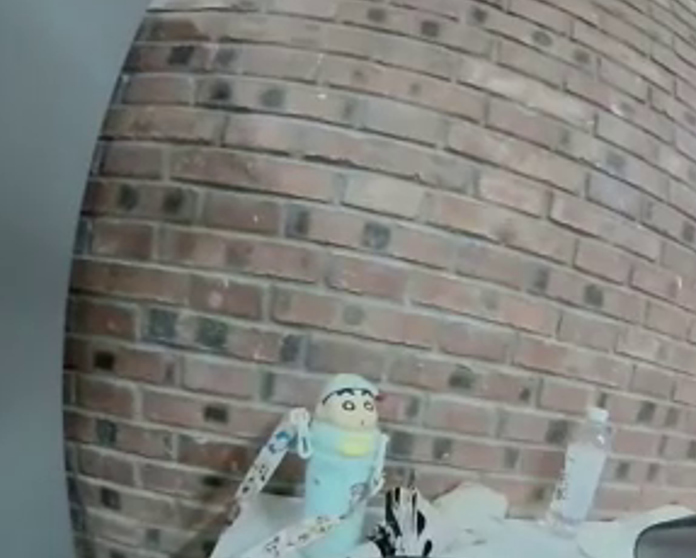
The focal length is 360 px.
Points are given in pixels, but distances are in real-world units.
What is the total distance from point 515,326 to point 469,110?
0.338 metres

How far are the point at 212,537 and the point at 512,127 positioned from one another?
0.805 metres

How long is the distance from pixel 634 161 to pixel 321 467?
27.44 inches

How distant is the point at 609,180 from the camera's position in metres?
0.537

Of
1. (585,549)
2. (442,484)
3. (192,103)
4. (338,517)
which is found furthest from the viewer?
(192,103)

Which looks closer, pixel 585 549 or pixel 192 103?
pixel 585 549

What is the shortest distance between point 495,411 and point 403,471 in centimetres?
17.3

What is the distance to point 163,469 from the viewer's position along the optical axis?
1.619 feet

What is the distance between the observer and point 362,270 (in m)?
0.522

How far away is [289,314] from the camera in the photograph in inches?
20.32

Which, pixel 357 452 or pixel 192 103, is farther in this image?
pixel 192 103

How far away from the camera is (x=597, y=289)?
521 mm

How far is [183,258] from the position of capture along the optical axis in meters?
0.523

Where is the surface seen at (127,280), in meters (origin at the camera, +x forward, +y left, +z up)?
(0.520, 0.324, 0.011)

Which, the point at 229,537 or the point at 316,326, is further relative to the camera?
the point at 316,326

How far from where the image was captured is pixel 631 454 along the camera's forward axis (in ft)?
1.623

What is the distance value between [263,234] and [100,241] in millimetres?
253

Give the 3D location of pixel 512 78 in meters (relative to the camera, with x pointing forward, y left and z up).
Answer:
(0.550, -0.249, 0.335)

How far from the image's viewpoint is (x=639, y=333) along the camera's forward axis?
51.5 centimetres

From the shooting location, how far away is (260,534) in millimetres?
377

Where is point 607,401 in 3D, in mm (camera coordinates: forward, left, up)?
(505, -442, -189)

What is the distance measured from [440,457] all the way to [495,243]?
338 millimetres

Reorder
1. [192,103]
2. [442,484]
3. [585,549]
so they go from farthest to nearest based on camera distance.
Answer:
[192,103] → [442,484] → [585,549]
